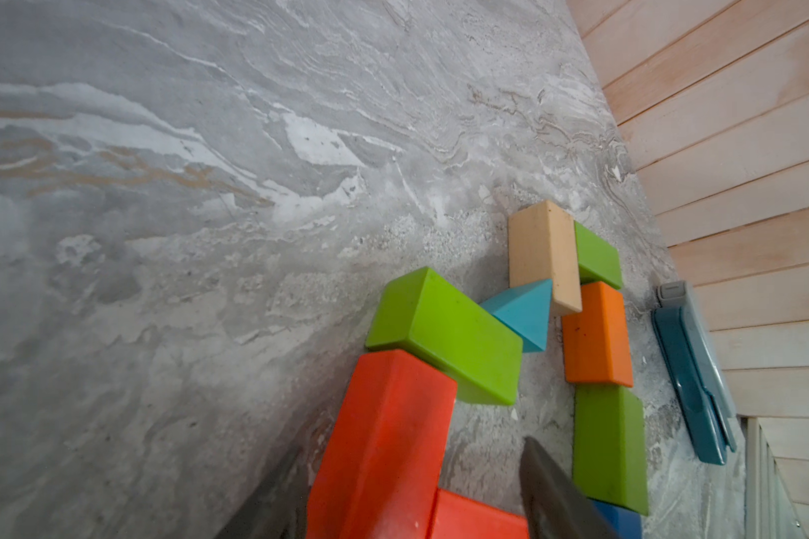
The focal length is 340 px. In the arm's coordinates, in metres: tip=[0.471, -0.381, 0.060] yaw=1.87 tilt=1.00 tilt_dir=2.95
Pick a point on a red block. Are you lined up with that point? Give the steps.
Red block: at (374, 487)
Spot straight below the gripper: (396, 450)
Offset right in the image: about -0.007 m
Offset up in the image: about -0.008 m
Image right, in the arm's axes = (cos(yaw), sin(yaw)) = (cos(1.87), sin(1.87)) = (-0.295, 0.956)
Image up, in the arm's axes = (-sin(yaw), cos(yaw)) = (-0.956, -0.295)
Move = offset right * image right + offset up * image up = -0.007 * (-0.295, 0.956) + (-0.008) * (-0.956, -0.295) = (0.010, -0.004) m
Goal = tip + move = (0.471, -0.381) + (0.010, -0.004) = (0.481, -0.385) m
Length of the move = sqrt(0.010^2 + (-0.004)^2) = 0.011 m
Lined up (within 0.02 m)? 0.011 < 0.02, so yes
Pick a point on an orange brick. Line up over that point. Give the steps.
Orange brick: at (597, 362)
Spot straight below the gripper: (396, 450)
Offset right in the image: about 0.154 m
Offset up in the image: about 0.034 m
Image right, in the arm's axes = (cos(yaw), sin(yaw)) = (cos(1.87), sin(1.87)) = (-0.295, 0.956)
Image up, in the arm's axes = (-sin(yaw), cos(yaw)) = (-0.956, -0.295)
Move = offset right * image right + offset up * image up = 0.154 * (-0.295, 0.956) + 0.034 * (-0.956, -0.295) = (-0.078, 0.137) m
Goal = tip + move = (0.471, -0.381) + (-0.078, 0.137) = (0.393, -0.244) m
Length of the move = sqrt((-0.078)^2 + 0.137^2) = 0.158 m
Lined up before moving (within 0.02 m)? 0.158 >= 0.02, so no
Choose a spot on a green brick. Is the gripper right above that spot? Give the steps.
Green brick: at (430, 322)
Spot straight below the gripper: (396, 450)
Offset right in the image: about 0.012 m
Offset up in the image: about 0.038 m
Image right, in the arm's axes = (cos(yaw), sin(yaw)) = (cos(1.87), sin(1.87)) = (-0.295, 0.956)
Image up, in the arm's axes = (-sin(yaw), cos(yaw)) = (-0.956, -0.295)
Move = offset right * image right + offset up * image up = 0.012 * (-0.295, 0.956) + 0.038 * (-0.956, -0.295) = (-0.040, 0.000) m
Goal = tip + move = (0.471, -0.381) + (-0.040, 0.000) = (0.431, -0.381) m
Length of the move = sqrt((-0.040)^2 + 0.000^2) = 0.040 m
Lined up (within 0.02 m)? 0.040 >= 0.02, so no
